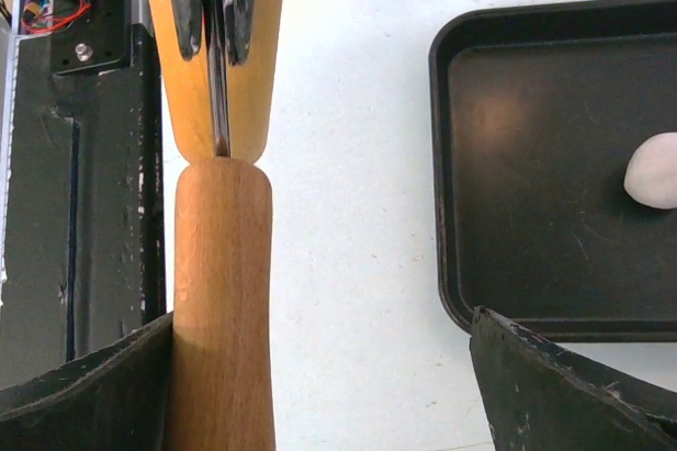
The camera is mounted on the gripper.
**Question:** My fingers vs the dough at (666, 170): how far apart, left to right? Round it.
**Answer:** right: 21 centimeters

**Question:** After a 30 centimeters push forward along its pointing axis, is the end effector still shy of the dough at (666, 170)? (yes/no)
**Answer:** no

